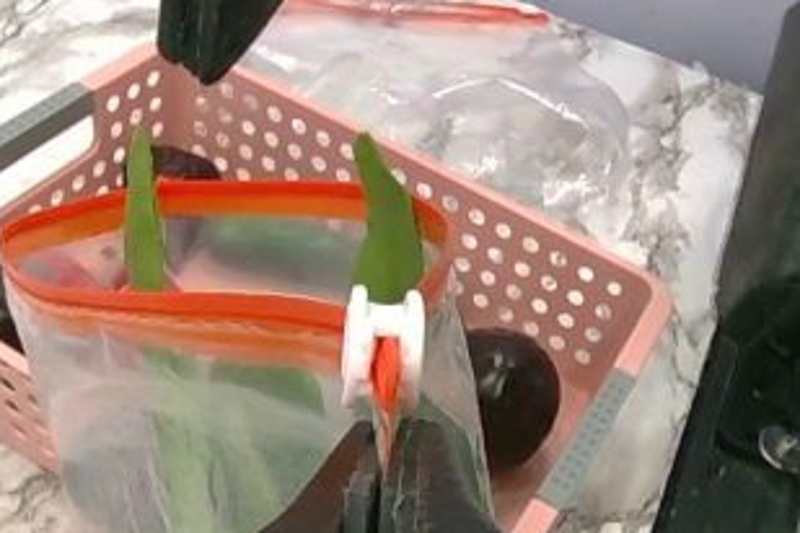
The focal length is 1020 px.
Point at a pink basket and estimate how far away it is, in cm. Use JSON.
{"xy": [532, 278], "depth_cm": 49.3}
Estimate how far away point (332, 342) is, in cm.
14.5
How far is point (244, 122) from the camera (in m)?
0.523
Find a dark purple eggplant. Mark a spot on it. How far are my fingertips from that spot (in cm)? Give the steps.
Where the fingertips would meet: at (392, 445), depth ≈ 14.9 cm
Dark purple eggplant: at (516, 376), depth ≈ 44.2 cm
Forward = object depth − fingertip depth = 44.2 − 14.9 = 29.3 cm
Right of the fingertips ≈ 4.0 cm
Down from the fingertips ≈ 0.6 cm
Distance = √(forward² + right² + down²) = √(29.3² + 4.0² + 0.6²) = 29.6 cm
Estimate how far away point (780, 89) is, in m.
0.130
